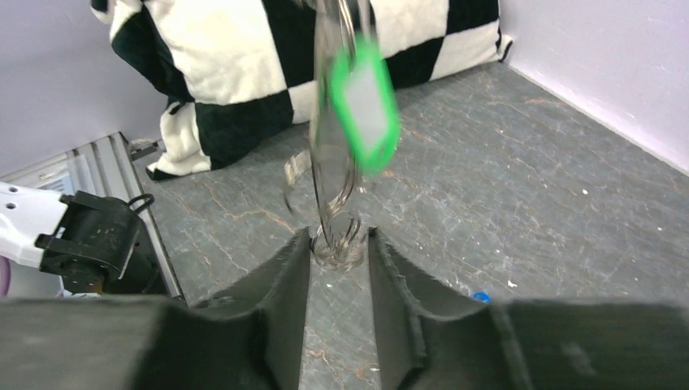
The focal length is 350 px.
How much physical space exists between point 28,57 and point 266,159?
0.354 meters

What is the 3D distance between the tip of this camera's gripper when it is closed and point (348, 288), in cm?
30.7

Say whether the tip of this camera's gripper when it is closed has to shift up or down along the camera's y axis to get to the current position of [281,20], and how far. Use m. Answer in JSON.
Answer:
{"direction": "up", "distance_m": 0.241}

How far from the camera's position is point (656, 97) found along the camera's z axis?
53.9 cm

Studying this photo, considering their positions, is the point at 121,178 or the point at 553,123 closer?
the point at 121,178

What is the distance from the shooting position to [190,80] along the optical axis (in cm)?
47.1

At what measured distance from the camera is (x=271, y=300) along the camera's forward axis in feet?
0.248

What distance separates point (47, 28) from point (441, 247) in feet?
2.016

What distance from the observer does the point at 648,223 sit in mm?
479

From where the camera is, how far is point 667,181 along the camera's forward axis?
1.700 ft

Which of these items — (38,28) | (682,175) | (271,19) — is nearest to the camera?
(271,19)

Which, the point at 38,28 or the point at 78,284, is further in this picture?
the point at 38,28

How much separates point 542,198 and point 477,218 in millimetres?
107

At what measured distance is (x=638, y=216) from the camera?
485mm

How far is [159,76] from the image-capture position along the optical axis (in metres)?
0.472

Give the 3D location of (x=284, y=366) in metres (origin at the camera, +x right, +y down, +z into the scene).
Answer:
(-0.013, 0.038, 0.077)

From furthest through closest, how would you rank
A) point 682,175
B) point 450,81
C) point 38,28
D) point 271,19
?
1. point 450,81
2. point 682,175
3. point 38,28
4. point 271,19

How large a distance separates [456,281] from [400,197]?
143 millimetres

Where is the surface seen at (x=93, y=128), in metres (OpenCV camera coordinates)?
(-0.430, -0.116, 0.601)

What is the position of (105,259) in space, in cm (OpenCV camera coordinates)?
(-22.9, 6.1, 33.6)

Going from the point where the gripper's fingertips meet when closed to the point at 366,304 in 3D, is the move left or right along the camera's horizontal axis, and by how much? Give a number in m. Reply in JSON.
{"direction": "right", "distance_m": 0.030}

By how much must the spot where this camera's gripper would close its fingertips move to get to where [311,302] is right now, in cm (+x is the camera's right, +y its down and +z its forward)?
(-3.7, 11.4, 28.1)

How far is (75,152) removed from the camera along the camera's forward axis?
1.961 feet

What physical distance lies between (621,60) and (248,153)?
0.617 m

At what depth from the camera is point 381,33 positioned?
512mm

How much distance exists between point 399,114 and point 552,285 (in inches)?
14.13

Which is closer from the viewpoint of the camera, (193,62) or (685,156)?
(193,62)
